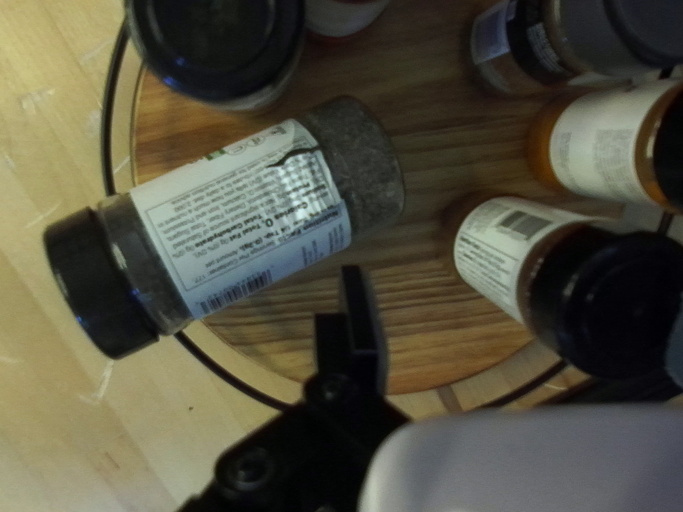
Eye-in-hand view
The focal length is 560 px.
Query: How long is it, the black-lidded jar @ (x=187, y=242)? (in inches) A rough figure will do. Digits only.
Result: 5
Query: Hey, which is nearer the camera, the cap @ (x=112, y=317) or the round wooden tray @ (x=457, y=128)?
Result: cap
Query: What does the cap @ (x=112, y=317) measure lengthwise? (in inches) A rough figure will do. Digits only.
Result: 2
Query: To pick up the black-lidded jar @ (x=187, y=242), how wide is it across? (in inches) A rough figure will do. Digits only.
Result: 2
